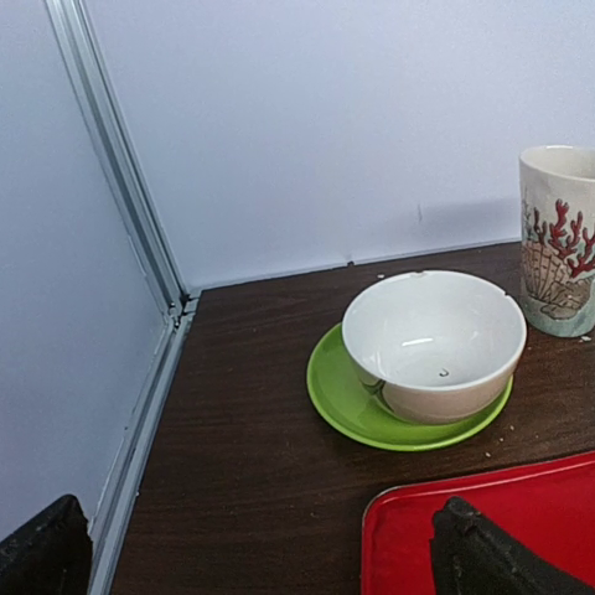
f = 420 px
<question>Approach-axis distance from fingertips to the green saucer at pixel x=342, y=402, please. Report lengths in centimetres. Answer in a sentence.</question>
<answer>Moving straight along its axis, the tool tip reaches the level of the green saucer at pixel x=342, y=402 after 16.7 cm.</answer>
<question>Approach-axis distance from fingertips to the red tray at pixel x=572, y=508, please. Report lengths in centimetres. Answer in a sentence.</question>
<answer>Moving straight along its axis, the tool tip reaches the level of the red tray at pixel x=572, y=508 after 4.9 cm.</answer>
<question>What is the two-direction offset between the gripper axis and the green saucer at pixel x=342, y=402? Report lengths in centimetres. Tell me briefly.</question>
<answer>You'd move 5.8 cm to the right and 8.8 cm down.</answer>
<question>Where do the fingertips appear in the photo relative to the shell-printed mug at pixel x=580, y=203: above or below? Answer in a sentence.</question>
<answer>The fingertips appear below the shell-printed mug at pixel x=580, y=203 in the photo.</answer>
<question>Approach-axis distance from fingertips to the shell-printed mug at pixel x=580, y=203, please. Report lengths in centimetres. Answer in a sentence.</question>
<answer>Moving straight along its axis, the tool tip reaches the level of the shell-printed mug at pixel x=580, y=203 after 16.1 cm.</answer>
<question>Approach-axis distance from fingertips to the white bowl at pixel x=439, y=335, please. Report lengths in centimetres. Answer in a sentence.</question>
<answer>Moving straight along its axis, the tool tip reaches the level of the white bowl at pixel x=439, y=335 after 19.0 cm.</answer>
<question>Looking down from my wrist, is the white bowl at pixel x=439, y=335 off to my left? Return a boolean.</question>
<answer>false</answer>
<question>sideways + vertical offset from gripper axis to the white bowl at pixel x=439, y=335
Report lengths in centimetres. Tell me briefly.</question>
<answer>Go 13.2 cm to the right and 4.8 cm down.</answer>
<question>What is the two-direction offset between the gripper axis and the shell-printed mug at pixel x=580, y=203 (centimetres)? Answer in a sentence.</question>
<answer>Move the gripper 21.2 cm to the right and 6.3 cm up.</answer>
